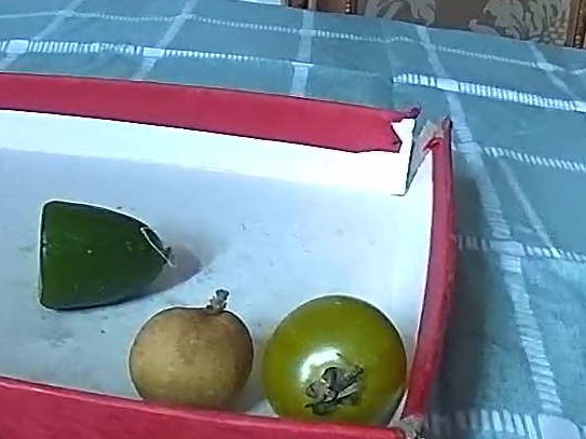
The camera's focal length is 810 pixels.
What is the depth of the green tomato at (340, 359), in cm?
18.9
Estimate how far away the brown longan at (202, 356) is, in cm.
19.5
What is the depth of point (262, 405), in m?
0.201
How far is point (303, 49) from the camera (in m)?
0.495
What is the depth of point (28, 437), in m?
0.168
